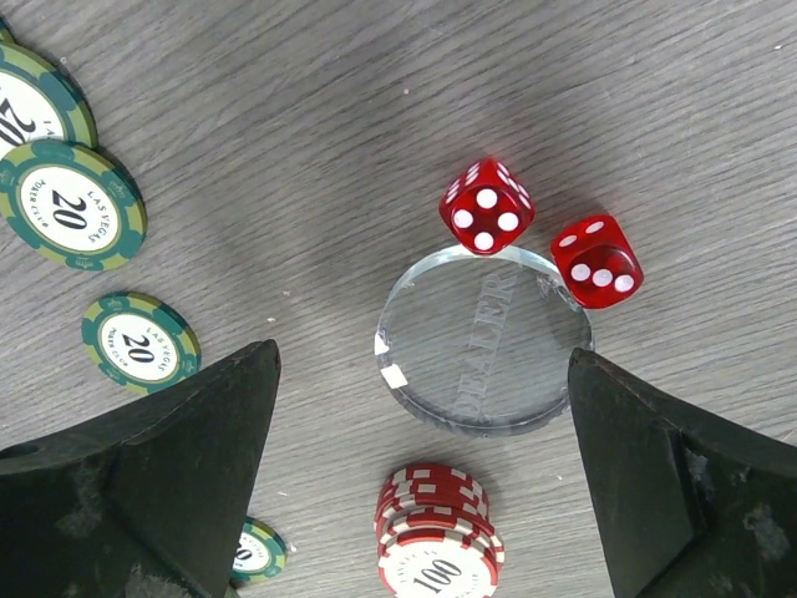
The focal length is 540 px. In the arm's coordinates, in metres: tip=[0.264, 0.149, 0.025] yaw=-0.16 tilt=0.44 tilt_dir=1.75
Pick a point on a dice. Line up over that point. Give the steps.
Dice: at (487, 211)
Spot straight below the gripper: (426, 337)
Gap right in the image ≈ 0.017 m
Gap up in the image ≈ 0.045 m
Image right, in the arm's axes = (cos(yaw), sin(yaw)) = (cos(-0.16), sin(-0.16)) = (0.987, -0.159)
Image up, in the arm's axes = (-sin(yaw), cos(yaw)) = (0.159, 0.987)
Move = gap right × image right + gap up × image up = 0.017 × (0.987, -0.159) + 0.045 × (0.159, 0.987) = (0.024, 0.042) m
Target = tip + move = (0.264, 0.149) + (0.024, 0.042) = (0.288, 0.191) m
Length of the move = √(0.024² + 0.042²) = 0.048 m
Lined up to begin with (within 0.02 m)? 0.048 ≥ 0.02, so no
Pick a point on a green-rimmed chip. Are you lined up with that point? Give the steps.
Green-rimmed chip: at (6, 102)
Spot straight below the gripper: (426, 337)
Gap right in the image ≈ -0.108 m
Gap up in the image ≈ 0.066 m
Image right, in the arm's axes = (cos(yaw), sin(yaw)) = (cos(-0.16), sin(-0.16)) = (0.987, -0.159)
Image up, in the arm's axes = (-sin(yaw), cos(yaw)) = (0.159, 0.987)
Move = gap right × image right + gap up × image up = -0.108 × (0.987, -0.159) + 0.066 × (0.159, 0.987) = (-0.096, 0.082) m
Target = tip + move = (0.264, 0.149) + (-0.096, 0.082) = (0.168, 0.231) m
Length of the move = √((-0.096)² + 0.082²) = 0.126 m
Lined up (within 0.02 m)? 0.126 ≥ 0.02, so no
